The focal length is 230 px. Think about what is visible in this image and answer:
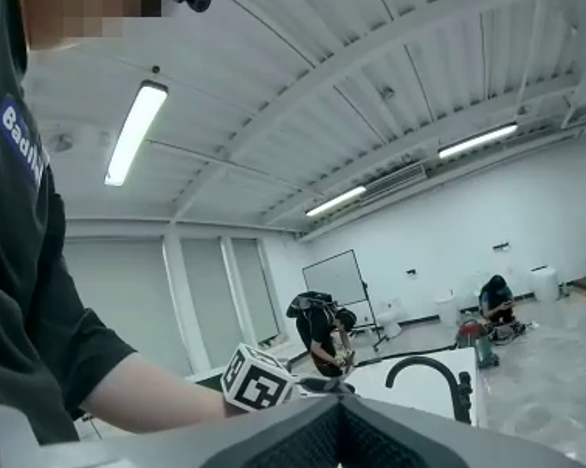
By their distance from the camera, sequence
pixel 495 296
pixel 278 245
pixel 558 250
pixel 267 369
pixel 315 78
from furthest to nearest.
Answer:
pixel 278 245 → pixel 558 250 → pixel 495 296 → pixel 315 78 → pixel 267 369

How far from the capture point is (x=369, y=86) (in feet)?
7.19

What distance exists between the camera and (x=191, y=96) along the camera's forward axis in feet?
6.45

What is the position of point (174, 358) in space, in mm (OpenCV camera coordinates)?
(-1806, 1712, 3032)

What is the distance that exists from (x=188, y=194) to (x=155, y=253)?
1.09 m

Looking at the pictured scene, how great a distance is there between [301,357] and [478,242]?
4194 mm

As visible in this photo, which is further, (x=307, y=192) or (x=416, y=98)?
(x=307, y=192)

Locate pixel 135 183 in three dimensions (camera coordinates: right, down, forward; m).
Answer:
(-1.958, -0.673, 2.801)

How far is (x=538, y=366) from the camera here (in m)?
1.05

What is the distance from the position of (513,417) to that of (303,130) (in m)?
3.32

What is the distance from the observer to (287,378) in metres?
0.27

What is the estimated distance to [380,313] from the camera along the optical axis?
4258 mm

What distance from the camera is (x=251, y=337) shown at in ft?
12.98

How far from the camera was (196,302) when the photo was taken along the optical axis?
361.2 centimetres

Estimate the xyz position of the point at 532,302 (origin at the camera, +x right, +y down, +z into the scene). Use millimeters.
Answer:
(3823, 954, 2424)

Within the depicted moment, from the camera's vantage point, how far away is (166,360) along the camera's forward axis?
2957mm

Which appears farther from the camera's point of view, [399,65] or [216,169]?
[216,169]

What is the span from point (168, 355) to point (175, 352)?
12.3cm

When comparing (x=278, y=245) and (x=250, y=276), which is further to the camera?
(x=278, y=245)

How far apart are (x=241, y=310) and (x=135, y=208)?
2331 mm

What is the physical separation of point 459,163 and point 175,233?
203.13 inches

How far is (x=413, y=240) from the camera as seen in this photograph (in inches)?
168.54

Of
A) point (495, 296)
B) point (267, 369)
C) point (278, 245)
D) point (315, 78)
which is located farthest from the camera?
point (278, 245)
